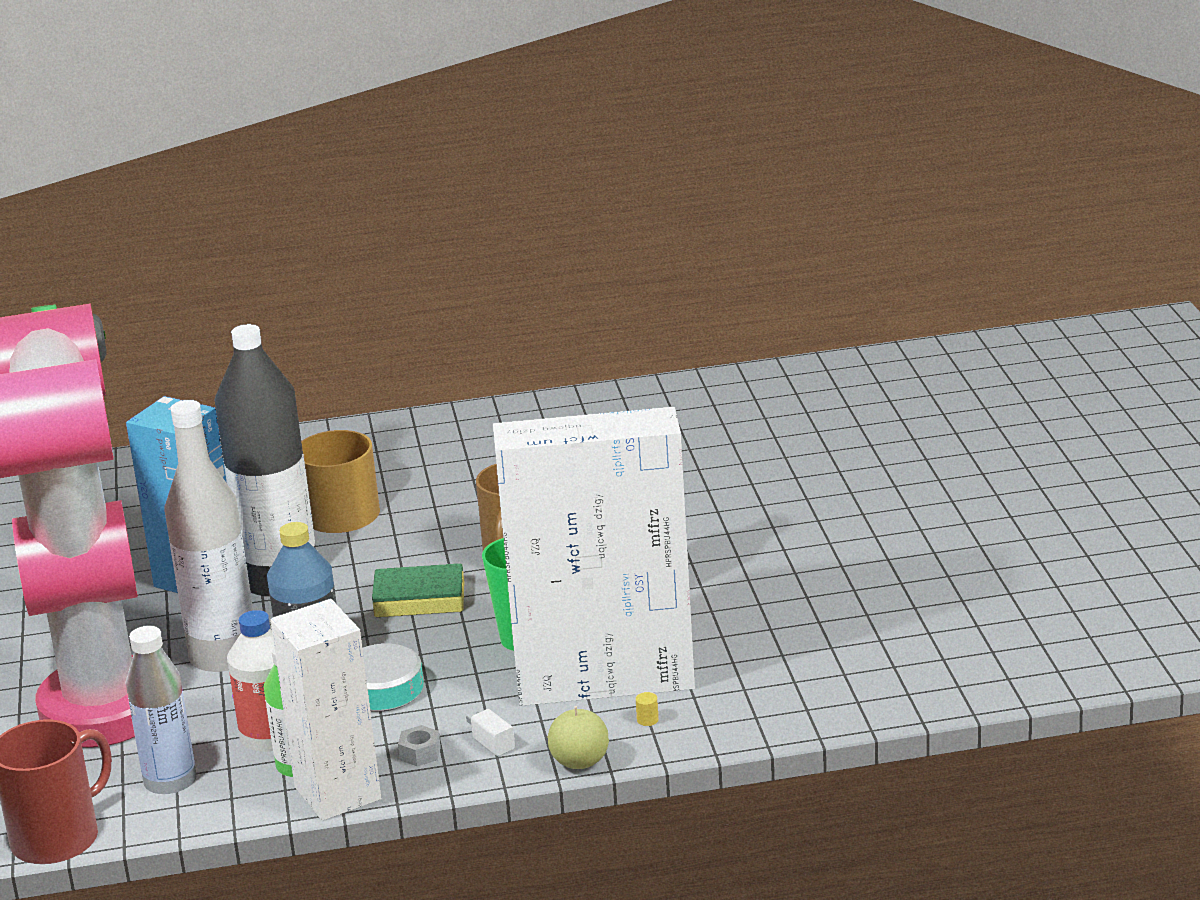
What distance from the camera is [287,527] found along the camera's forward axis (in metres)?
2.691

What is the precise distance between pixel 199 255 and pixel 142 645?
10.022ft

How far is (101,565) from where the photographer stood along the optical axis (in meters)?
2.587

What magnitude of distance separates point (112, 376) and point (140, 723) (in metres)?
2.520

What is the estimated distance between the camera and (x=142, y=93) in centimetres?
596.1

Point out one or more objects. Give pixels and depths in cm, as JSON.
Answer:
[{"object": "box", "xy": [326, 708], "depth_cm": 247.4}, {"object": "sponge", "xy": [418, 590], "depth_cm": 285.0}]

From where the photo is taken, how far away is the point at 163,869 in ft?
8.223

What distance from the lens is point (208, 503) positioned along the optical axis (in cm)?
269.1

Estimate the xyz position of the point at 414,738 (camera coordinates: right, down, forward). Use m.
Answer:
(-0.188, 0.293, 2.620)

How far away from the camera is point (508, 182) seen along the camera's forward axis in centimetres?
573.3

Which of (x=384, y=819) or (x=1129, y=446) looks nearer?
(x=384, y=819)

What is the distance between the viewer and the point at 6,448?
2470 mm

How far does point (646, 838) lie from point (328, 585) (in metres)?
1.017

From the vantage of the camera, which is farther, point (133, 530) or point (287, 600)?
point (133, 530)

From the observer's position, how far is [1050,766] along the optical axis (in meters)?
3.662

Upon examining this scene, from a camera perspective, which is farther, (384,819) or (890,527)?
(890,527)

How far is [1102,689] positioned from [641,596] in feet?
1.578

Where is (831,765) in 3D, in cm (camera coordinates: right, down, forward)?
(23.2, 31.6, 258.9)
